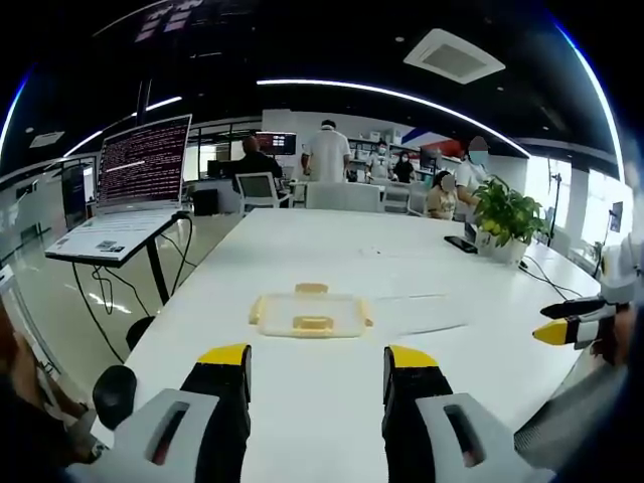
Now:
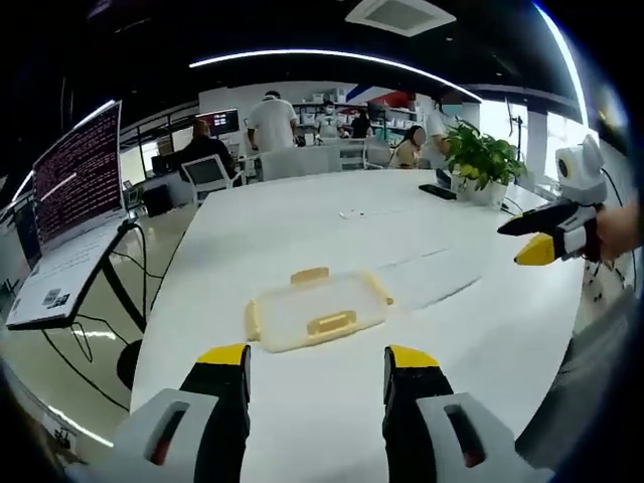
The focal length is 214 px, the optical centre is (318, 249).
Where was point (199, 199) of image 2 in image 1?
[245, 211]
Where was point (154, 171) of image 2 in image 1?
[208, 174]
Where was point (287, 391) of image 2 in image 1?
[261, 363]
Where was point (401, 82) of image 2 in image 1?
[456, 130]
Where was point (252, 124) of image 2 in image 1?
[308, 150]
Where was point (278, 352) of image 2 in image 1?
[267, 335]
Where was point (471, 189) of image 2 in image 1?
[492, 245]
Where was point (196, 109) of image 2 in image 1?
[258, 125]
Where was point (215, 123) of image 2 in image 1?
[274, 143]
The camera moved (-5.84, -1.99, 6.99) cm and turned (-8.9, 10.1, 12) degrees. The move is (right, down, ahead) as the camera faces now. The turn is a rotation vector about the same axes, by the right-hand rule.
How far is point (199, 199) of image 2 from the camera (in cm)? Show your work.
In image 1: (245, 211)
Lens distortion: too large to triangulate
Depth by eye ≈ 207.1 cm
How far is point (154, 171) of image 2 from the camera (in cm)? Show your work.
In image 1: (208, 174)
Lens distortion: too large to triangulate
Depth by eye ≈ 349.4 cm
